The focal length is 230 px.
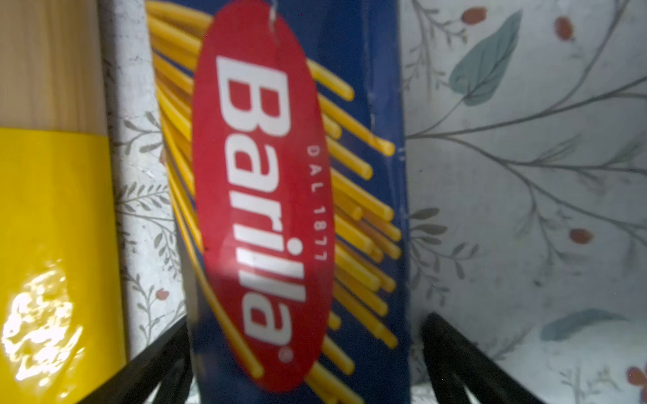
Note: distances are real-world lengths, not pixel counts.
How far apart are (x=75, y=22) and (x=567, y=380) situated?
0.23m

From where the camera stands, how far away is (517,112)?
0.275ft

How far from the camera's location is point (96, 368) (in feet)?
0.32

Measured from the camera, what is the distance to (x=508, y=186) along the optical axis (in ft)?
0.28

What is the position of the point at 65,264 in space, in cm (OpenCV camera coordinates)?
(-9.5, 2.4, 8.7)

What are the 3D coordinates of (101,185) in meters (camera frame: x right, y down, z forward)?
(-0.086, -0.004, 0.092)

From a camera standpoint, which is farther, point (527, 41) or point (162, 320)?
point (162, 320)

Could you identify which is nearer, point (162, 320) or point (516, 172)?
point (516, 172)

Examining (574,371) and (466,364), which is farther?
(574,371)

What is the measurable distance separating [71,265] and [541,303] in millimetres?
186

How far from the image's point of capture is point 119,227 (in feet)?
0.34

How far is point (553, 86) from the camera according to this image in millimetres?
82

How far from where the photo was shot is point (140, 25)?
0.09 m

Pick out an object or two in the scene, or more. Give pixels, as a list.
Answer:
- spaghetti box (280, 175)

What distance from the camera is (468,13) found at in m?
0.08

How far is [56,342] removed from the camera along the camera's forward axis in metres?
0.09

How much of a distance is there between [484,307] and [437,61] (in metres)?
0.09
